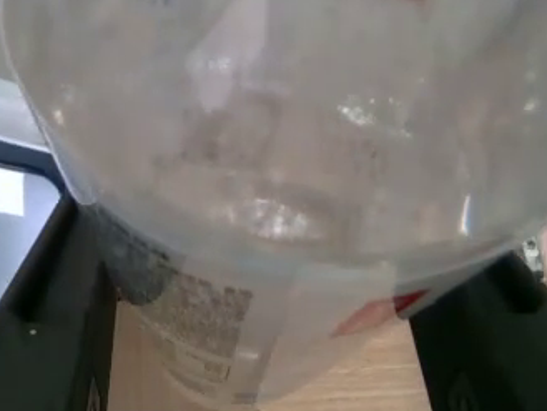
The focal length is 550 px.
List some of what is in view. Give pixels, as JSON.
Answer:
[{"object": "bottle", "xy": [320, 100]}]

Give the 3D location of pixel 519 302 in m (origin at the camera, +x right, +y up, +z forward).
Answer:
(0.037, -0.014, 0.088)

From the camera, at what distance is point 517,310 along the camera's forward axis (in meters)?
0.09

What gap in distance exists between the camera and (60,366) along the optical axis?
71 mm

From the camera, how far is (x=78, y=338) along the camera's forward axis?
0.08m

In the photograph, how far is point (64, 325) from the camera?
77 mm

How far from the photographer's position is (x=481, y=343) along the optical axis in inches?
3.22

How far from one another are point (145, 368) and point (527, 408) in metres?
0.31

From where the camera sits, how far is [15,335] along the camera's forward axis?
0.244 ft

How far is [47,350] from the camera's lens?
2.88 inches

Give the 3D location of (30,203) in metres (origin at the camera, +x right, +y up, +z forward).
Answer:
(-0.104, 0.001, 0.222)

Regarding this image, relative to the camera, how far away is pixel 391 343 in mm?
422
